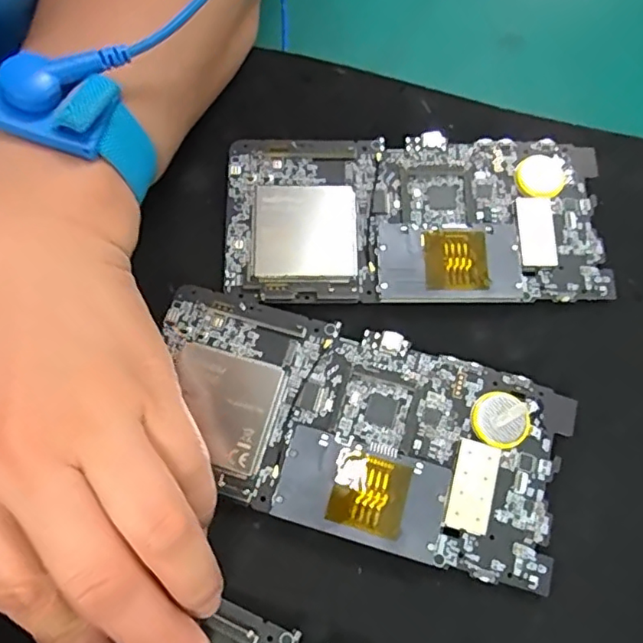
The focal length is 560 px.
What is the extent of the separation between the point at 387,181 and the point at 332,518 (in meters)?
0.138

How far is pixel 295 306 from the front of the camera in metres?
0.223

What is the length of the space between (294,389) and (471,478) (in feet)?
0.231

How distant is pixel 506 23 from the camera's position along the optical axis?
92.4 cm

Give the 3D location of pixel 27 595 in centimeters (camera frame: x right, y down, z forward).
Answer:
(-8.3, 7.7, 15.9)

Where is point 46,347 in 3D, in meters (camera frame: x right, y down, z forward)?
(-0.075, 0.007, 0.153)

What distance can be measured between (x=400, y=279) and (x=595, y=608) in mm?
132

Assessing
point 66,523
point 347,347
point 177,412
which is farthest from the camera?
point 347,347

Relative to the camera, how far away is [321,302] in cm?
22.5

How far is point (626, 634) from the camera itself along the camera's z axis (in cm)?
18.2

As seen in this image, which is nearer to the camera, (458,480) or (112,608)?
(112,608)

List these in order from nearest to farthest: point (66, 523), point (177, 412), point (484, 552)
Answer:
point (66, 523)
point (177, 412)
point (484, 552)

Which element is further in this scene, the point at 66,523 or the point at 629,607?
the point at 629,607

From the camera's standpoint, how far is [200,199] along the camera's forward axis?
24.1cm

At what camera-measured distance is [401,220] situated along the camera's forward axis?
23.4cm

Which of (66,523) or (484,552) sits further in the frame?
(484,552)

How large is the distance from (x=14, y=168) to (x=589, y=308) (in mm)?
215

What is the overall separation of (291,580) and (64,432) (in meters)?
0.095

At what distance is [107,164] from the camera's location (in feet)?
0.596

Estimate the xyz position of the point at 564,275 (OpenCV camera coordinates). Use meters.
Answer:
(0.099, -0.019, 0.230)

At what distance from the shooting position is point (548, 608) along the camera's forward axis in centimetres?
18.9

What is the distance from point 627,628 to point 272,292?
0.168 m

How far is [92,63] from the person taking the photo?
17.4 cm
